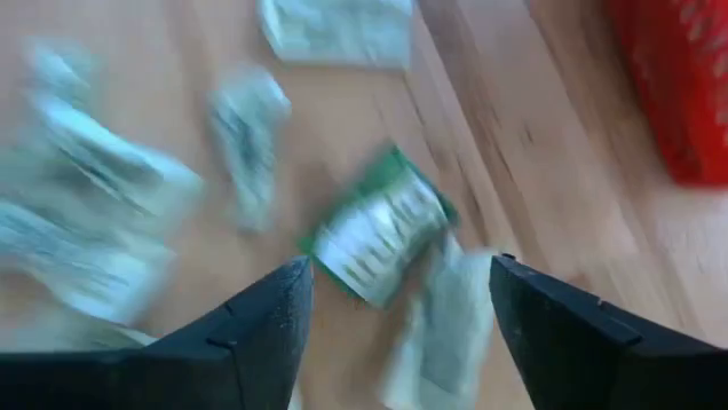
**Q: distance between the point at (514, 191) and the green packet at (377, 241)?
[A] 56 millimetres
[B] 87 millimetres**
[A] 56 millimetres

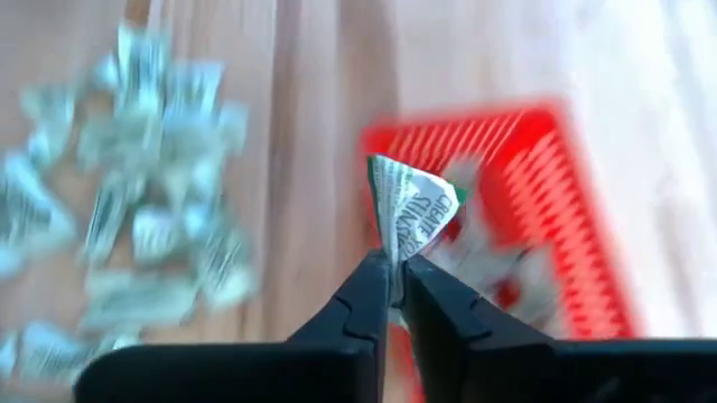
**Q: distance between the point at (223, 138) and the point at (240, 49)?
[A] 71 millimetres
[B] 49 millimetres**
[A] 71 millimetres

